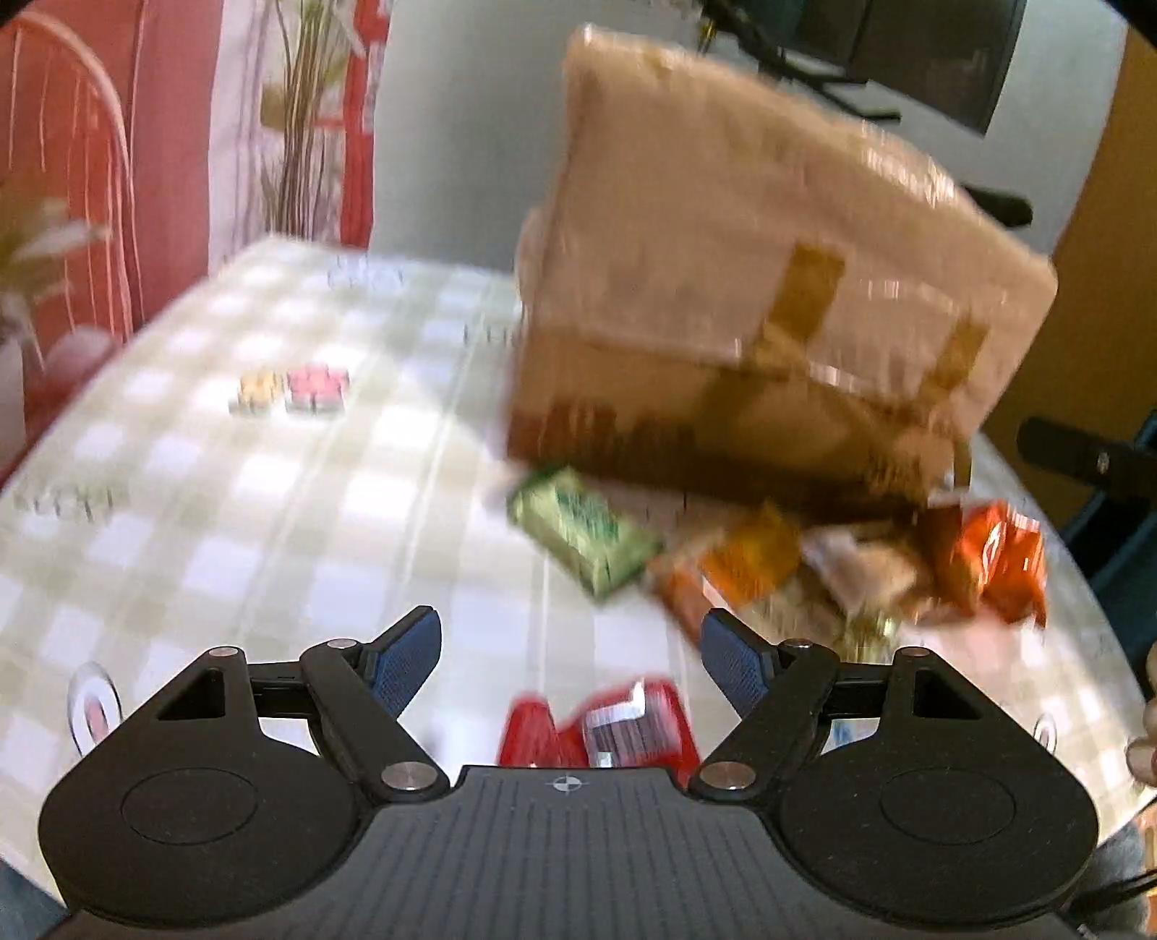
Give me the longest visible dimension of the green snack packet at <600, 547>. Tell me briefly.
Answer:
Somewhere around 73mm.
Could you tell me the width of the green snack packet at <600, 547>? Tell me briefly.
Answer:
About 38mm, judging by the image.
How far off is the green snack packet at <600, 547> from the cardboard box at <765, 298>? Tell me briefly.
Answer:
Close to 138mm.
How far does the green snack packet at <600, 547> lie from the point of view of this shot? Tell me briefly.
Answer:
251mm or so.
